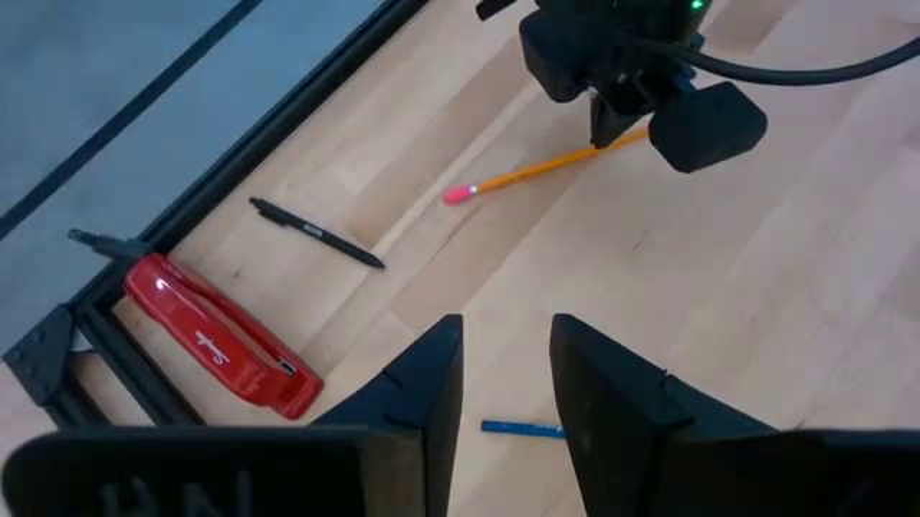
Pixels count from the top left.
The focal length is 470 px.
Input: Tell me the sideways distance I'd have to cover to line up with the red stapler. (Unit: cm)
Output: 18.8 cm to the left.
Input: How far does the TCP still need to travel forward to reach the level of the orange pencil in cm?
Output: 31.1 cm.
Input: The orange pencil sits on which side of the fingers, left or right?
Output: Left.
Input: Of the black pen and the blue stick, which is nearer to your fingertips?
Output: The blue stick.
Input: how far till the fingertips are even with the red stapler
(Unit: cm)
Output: 20.0 cm.
